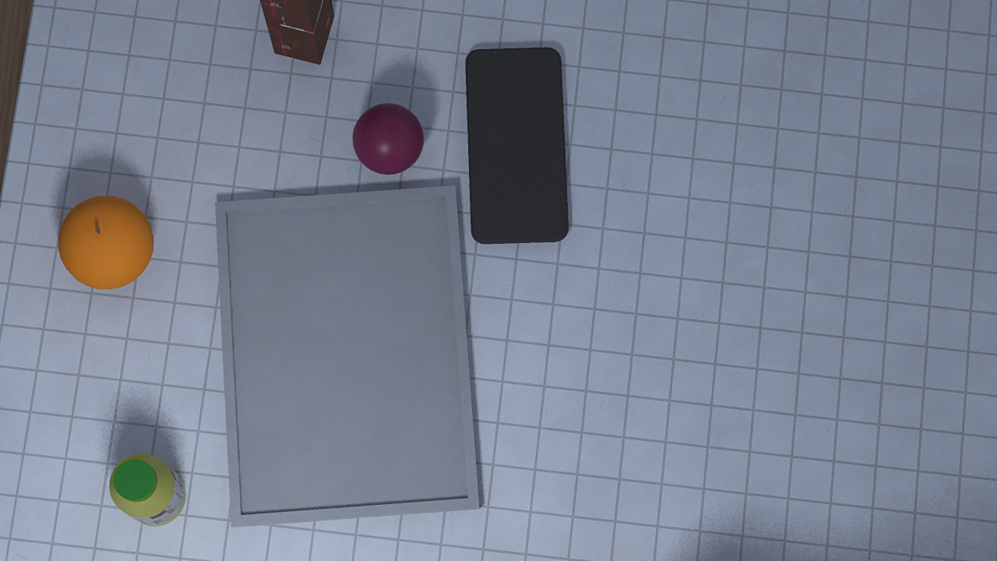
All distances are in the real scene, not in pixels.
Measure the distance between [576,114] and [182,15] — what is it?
1.085 feet

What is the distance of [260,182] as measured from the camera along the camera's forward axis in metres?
1.677

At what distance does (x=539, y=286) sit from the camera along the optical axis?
166.3 cm

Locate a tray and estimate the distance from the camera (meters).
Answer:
(345, 357), 1.645 meters

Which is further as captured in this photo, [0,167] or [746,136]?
[0,167]

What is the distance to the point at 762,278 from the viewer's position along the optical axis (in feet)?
5.470

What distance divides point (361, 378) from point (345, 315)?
52 millimetres

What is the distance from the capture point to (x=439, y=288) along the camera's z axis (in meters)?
1.658

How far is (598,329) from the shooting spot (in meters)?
1.656

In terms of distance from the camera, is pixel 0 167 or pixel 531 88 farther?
pixel 0 167

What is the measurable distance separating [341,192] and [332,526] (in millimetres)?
267

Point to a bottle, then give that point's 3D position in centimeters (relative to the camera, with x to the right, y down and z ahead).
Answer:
[147,489], at (-25.4, 15.1, 151.5)

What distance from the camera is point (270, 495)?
5.319 ft

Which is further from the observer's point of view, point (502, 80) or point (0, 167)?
point (0, 167)

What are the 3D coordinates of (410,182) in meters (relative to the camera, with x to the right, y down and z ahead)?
(-0.070, -0.078, 1.679)

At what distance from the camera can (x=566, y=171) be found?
5.523ft

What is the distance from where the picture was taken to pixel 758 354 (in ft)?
5.427

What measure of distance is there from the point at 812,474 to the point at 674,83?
334 millimetres

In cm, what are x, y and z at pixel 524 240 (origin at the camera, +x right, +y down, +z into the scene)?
(2.1, -3.2, 166.3)
